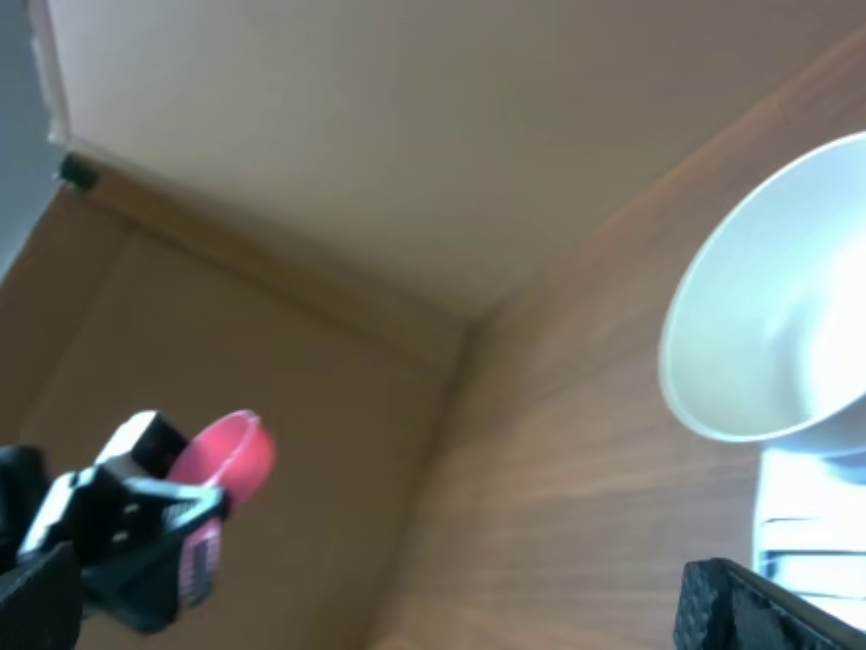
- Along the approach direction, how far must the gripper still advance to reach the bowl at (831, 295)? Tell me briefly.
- 10.9 inches along the approach axis.
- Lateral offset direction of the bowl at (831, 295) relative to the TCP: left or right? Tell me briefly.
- Going by the photo, right.
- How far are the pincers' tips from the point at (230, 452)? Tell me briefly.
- Roughly 14.1 inches.
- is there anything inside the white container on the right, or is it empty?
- The part of its inside that's in view looks empty.
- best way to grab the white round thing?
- Pinch its rim, one finger inside.
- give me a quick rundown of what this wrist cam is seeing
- The view is tilted and blurry, showing a brown wood-look surface with a pale wall or panel and a brown board behind it. A white round container is at the right edge, and a black gripper-like device is at the left next to a pink cup-shaped object. Dark fingertips poke in at the bottom corners.
